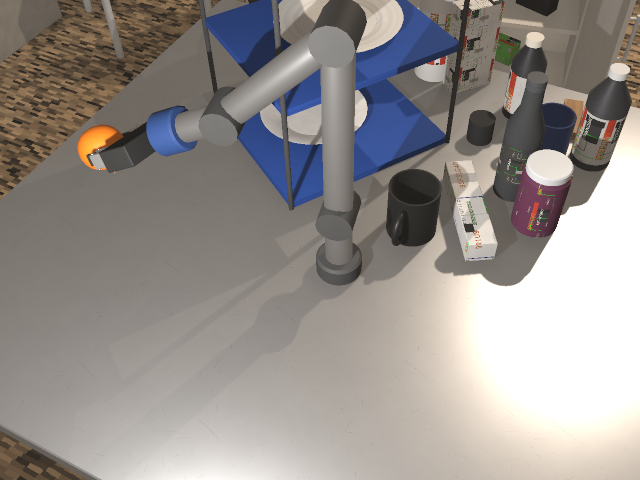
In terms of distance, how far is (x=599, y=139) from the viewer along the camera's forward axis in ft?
3.962

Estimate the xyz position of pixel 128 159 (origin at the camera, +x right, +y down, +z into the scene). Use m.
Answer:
(-0.252, -0.106, 0.957)

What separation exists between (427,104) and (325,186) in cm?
49.4

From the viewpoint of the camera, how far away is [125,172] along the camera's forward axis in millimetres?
1289

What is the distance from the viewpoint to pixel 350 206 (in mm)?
1010

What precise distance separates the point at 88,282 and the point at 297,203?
0.358 meters

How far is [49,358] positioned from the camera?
1.039m

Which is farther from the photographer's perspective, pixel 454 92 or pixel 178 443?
pixel 454 92

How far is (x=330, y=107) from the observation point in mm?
871

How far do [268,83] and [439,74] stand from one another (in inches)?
25.30

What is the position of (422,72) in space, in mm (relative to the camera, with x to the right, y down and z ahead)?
(202, -330, 1433)

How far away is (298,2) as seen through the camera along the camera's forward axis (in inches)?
48.64

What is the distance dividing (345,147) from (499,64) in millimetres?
1930

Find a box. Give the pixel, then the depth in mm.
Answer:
[475, 43], 1339 mm

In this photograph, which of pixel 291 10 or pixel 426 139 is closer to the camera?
pixel 291 10

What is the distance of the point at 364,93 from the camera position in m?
1.399

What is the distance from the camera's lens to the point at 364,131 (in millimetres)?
1326

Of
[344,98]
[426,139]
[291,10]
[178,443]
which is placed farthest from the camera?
[426,139]
